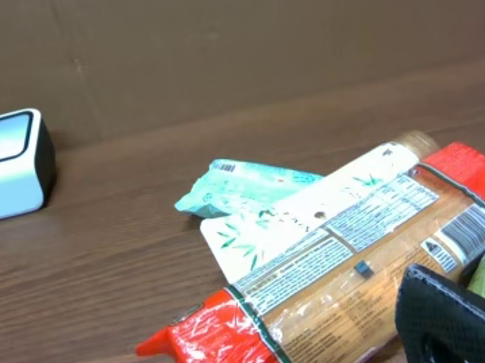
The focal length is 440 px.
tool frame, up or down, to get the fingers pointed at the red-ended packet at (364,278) down
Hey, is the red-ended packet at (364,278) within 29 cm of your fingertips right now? yes
